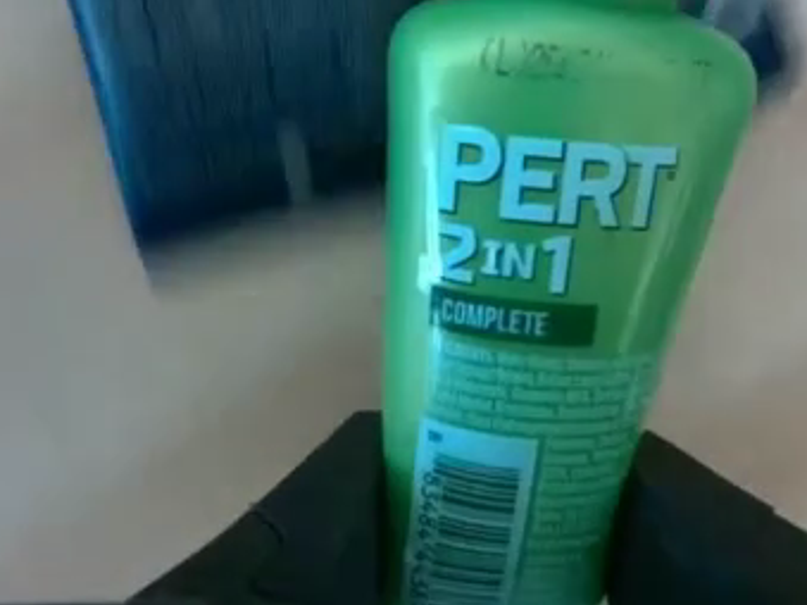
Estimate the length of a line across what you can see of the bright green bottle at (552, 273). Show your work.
Physical size ≈ 3.0 cm
Edge pixels: (389, 271), (689, 276)
Size in pixels = sqrt((689 - 389)^2 + (276 - 271)^2) = 300 px
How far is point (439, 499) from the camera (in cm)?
8.4
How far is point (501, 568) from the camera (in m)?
0.085
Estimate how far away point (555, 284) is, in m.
0.074
